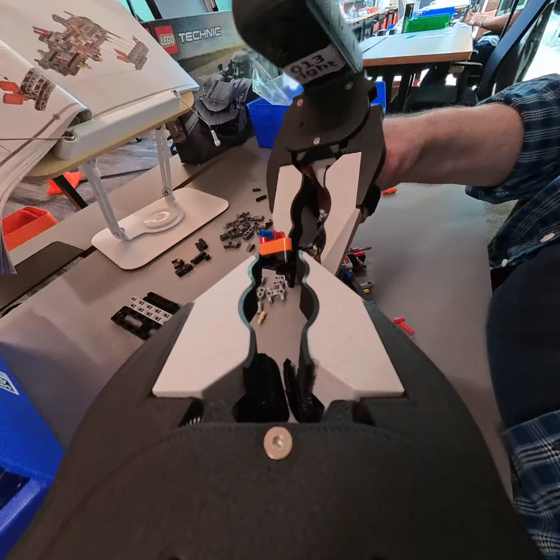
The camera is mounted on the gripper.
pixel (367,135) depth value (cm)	16.4
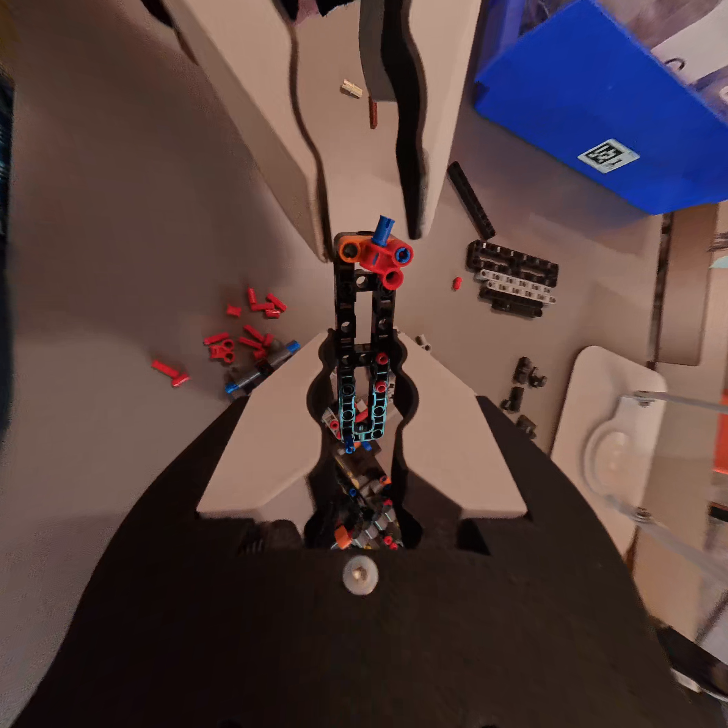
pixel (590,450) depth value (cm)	33.2
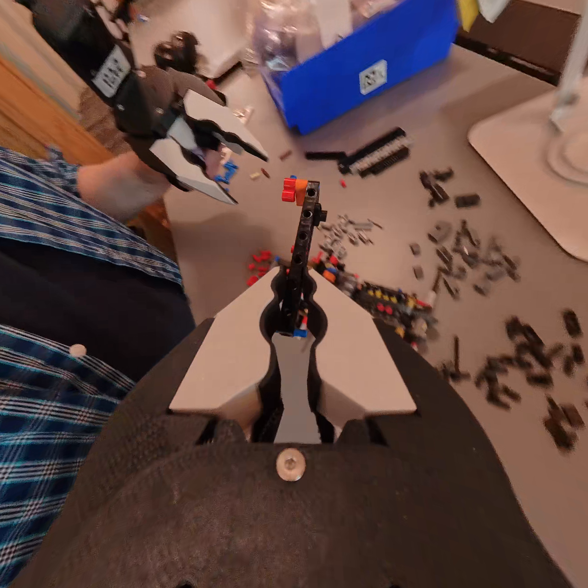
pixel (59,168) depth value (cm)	39.2
